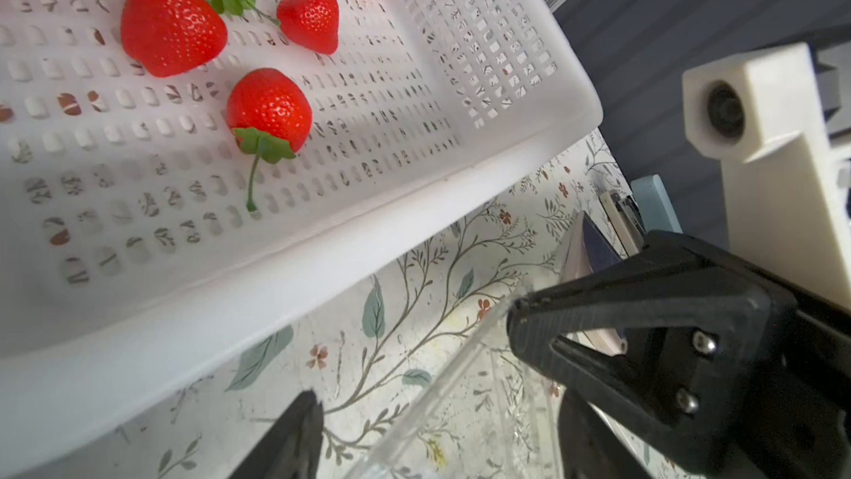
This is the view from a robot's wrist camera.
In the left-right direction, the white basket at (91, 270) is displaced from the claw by 13 cm left.
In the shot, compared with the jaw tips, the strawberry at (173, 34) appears higher.
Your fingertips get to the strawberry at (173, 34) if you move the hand 11 cm left, 7 cm up and 11 cm forward.
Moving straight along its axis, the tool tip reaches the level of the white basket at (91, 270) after 5 cm.
